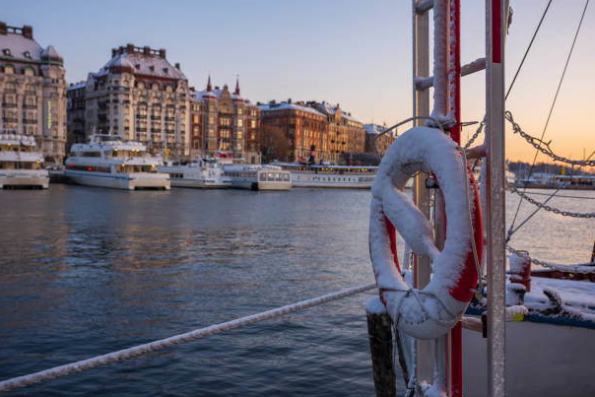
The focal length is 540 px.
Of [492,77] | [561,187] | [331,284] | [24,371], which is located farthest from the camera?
[331,284]

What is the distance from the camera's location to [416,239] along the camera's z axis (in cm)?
357

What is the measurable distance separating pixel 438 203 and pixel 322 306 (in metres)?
8.24

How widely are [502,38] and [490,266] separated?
1.42 metres

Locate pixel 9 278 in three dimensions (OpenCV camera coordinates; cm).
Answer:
(-721, 200, 1351)

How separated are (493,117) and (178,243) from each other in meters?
18.6

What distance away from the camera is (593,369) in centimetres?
479

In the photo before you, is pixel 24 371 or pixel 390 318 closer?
pixel 390 318

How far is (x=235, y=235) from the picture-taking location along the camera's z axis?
942 inches

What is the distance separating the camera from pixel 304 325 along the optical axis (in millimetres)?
10170

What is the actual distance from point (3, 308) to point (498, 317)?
10.3 meters

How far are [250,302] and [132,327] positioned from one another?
9.00 ft

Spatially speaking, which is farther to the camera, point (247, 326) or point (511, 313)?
point (247, 326)

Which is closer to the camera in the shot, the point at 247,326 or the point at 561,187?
the point at 561,187

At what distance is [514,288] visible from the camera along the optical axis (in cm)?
480

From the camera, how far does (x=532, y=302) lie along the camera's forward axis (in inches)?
191

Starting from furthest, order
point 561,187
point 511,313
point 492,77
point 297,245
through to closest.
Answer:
point 297,245 → point 561,187 → point 511,313 → point 492,77

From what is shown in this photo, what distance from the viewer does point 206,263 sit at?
54.8 ft

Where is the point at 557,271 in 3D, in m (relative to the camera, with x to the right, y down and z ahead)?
(3.47, 0.97, 7.22)

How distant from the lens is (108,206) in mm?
38218

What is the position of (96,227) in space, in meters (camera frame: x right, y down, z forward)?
(-9.67, 1.37, 25.94)

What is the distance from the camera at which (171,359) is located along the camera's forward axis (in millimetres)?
8302

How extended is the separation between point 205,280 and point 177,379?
6.74m
